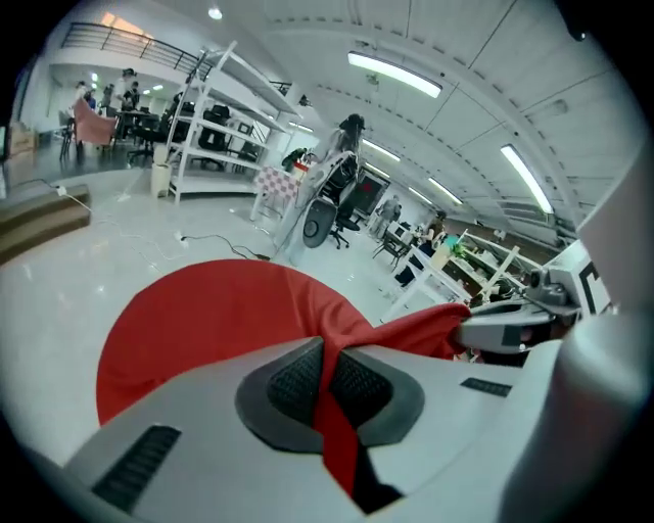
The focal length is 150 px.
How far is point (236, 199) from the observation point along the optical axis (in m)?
2.23

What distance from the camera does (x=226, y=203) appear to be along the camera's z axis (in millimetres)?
1943

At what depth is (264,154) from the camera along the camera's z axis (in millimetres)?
2605

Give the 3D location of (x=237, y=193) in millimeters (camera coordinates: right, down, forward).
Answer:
(-1527, -1314, 2469)

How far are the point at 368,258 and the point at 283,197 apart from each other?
1962 millimetres

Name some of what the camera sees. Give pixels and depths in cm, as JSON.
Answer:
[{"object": "cloth", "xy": [205, 317], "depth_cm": 20.1}]

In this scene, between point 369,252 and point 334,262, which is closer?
point 334,262

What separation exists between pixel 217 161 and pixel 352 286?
10.762 feet

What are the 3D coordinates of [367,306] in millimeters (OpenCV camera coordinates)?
(508, 462, 1628)

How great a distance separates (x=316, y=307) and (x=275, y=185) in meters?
1.71

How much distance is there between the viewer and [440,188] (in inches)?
132.97

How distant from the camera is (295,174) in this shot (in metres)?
1.68

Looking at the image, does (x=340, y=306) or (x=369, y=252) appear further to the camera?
(x=369, y=252)

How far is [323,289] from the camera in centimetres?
39.2

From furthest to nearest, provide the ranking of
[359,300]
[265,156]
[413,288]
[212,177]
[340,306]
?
[265,156]
[212,177]
[359,300]
[413,288]
[340,306]

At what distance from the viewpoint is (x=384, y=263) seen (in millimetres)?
3248

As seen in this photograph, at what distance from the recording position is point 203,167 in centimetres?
211.7

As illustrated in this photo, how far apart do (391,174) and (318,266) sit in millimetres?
4577
